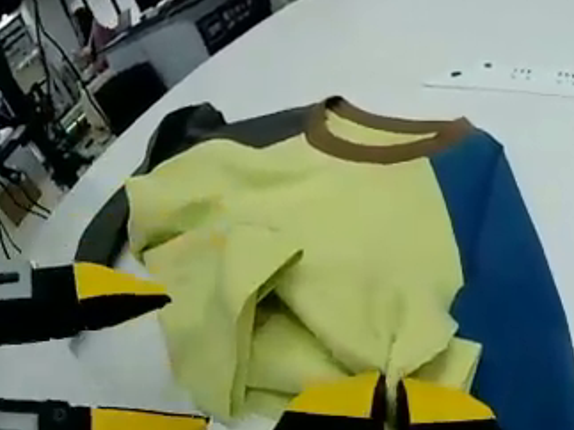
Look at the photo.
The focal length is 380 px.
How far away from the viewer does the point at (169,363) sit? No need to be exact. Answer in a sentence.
The range from the camera to the point at (169,363) is 21 cm.
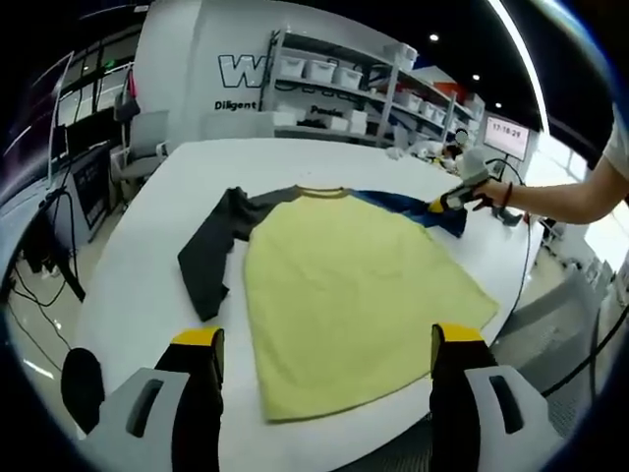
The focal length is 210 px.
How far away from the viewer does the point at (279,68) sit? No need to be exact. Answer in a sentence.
The range from the camera to the point at (279,68) is 160 cm.
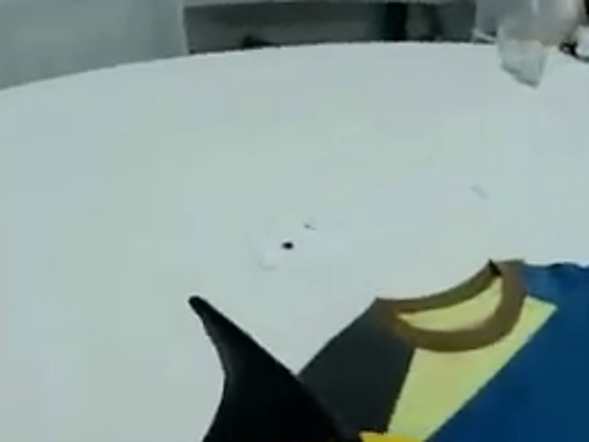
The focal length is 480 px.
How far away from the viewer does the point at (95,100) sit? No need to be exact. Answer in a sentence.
The range from the camera to the point at (95,100) is 69 cm.
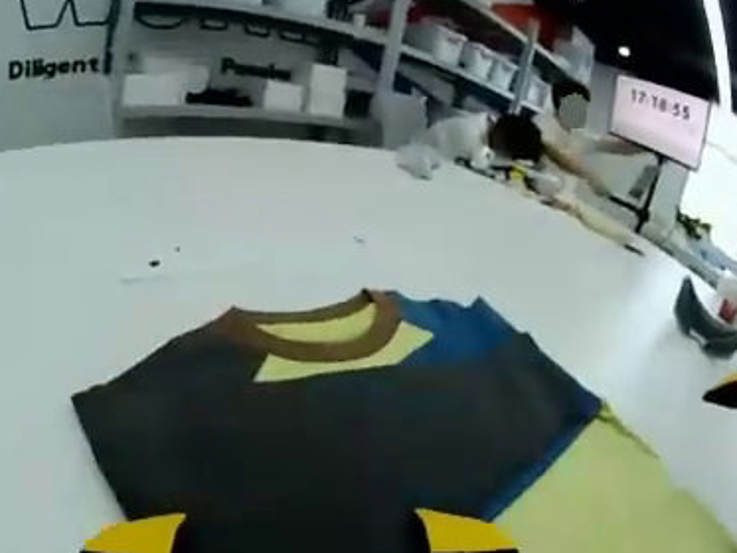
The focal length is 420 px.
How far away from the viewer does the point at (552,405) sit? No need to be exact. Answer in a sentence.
The range from the camera to the point at (552,405) is 28 cm.
